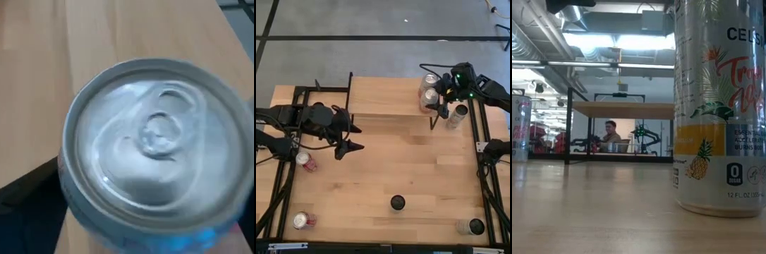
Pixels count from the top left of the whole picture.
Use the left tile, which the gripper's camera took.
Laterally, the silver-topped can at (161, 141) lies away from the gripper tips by 0.2 cm to the right.
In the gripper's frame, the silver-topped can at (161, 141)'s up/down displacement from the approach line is 2.3 cm up.
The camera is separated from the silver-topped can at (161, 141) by 7.9 cm.
